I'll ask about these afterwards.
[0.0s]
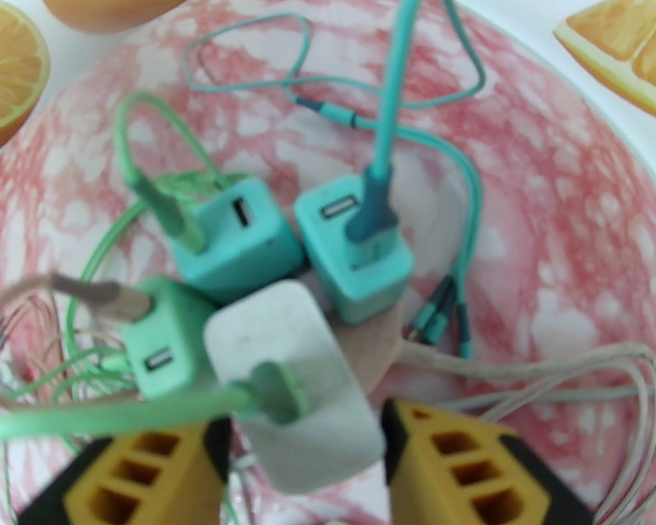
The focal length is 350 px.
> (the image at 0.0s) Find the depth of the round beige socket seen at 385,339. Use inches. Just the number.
4.9
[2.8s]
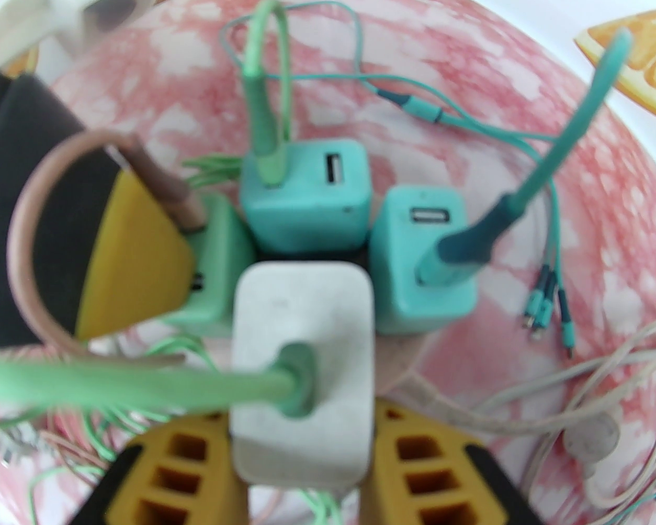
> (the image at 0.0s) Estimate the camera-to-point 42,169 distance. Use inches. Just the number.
9.7
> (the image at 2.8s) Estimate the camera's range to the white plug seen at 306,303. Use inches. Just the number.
3.1
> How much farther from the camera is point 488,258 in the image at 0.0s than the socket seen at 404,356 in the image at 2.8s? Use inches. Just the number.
1.9
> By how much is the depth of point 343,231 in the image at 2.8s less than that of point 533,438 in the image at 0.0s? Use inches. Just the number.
1.0
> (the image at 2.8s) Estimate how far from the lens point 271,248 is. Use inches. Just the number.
4.8
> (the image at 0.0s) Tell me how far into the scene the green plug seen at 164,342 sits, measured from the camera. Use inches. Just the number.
3.9
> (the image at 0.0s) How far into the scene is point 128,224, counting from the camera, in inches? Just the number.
8.1
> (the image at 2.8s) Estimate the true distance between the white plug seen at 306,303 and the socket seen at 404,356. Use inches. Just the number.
2.4
